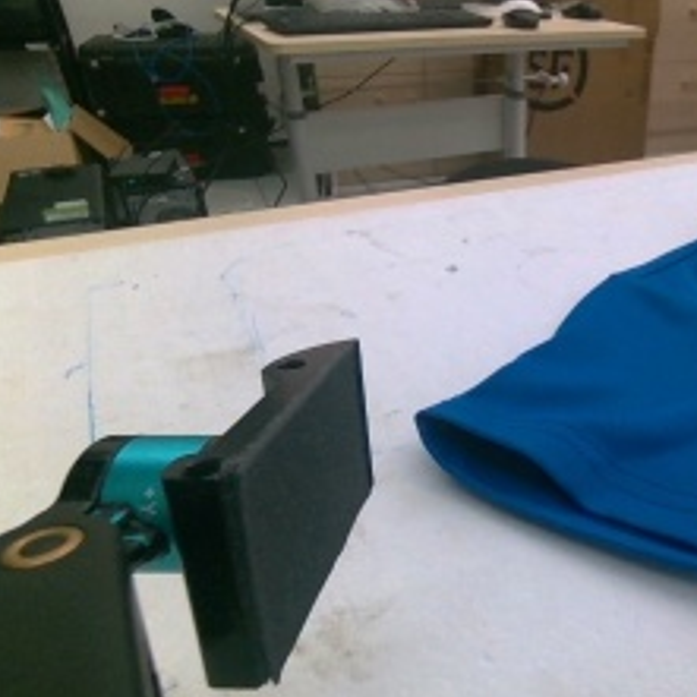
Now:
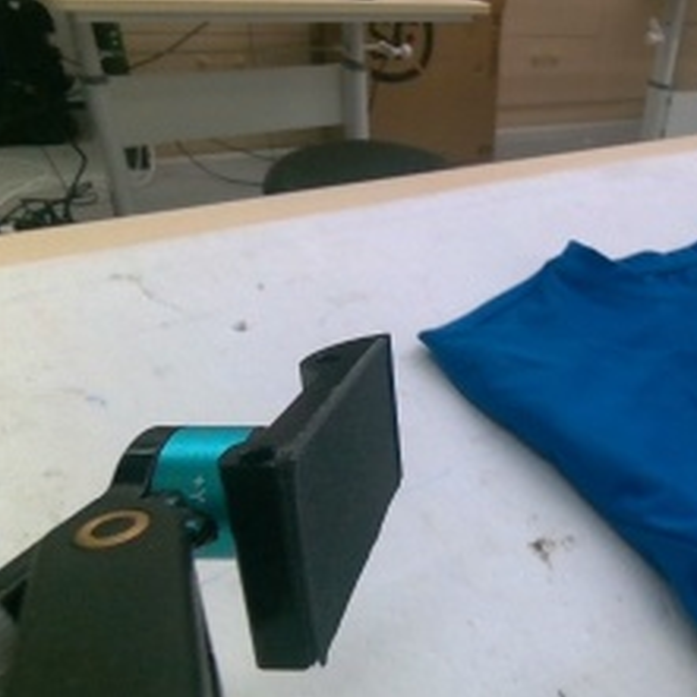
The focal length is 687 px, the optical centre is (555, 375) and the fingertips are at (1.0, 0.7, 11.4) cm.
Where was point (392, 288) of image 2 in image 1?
[577, 244]
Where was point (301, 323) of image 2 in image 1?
[501, 267]
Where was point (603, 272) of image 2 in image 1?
out of view
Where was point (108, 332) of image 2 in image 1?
[350, 269]
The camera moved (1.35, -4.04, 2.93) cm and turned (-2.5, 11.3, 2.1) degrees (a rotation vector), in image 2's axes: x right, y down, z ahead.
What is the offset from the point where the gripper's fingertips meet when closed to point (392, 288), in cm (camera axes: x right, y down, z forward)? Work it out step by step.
In image 1: (577, 244)
Lens distortion: small
With the camera's turn undone = (577, 244) rotated by (2.5, -11.3, -2.1) degrees = (434, 212)
Shift in y = 212 - 288 = -76 px
Pixels from centre = 212 - 375 = -163 px
Depth = (focal length × move down - pixels from centre × move ahead) / shift = (687 × (-4.04) - (-163) × 2.93) / (-76) = (-2775.48 - (-477.59)) / (-76) = -2297.89 / (-76) = 30.2 cm
Right of the camera = (x - centre x) × depth / focal length = (392 - 555) × 30.2 / 687 = -7.2 cm
Down from the camera = (y - centre y) × depth / focal length = (288 - 375) × 30.2 / 687 = -3.8 cm
Offset = (right, down, depth) - fingertips = (-7.2, -3.8, 30.2) - (1.0, 0.7, 11.4) = (-8.2, -4.5, 18.8) cm
Between the fingers? no
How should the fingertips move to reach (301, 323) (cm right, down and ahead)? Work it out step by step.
In image 1: (501, 267)
Lens distortion: small
With the camera's turn undone = (501, 267) rotated by (2.5, -11.3, -2.1) degrees = (355, 236)
Shift in y = 236 - 323 = -87 px
Pixels from centre = 236 - 375 = -139 px
Depth = (focal length × move down - pixels from centre × move ahead) / shift = (687 × (-4.04) - (-139) × 2.93) / (-87) = (-2775.48 - (-407.27)) / (-87) = -2368.21 / (-87) = 27.2 cm
Right of the camera = (x - centre x) × depth / focal length = (301 - 555) × 27.2 / 687 = -10.1 cm
Down from the camera = (y - centre y) × depth / focal length = (323 - 375) × 27.2 / 687 = -2.1 cm
Offset = (right, down, depth) - fingertips = (-10.1, -2.1, 27.2) - (1.0, 0.7, 11.4) = (-11.1, -2.8, 15.8) cm
Between the fingers? no
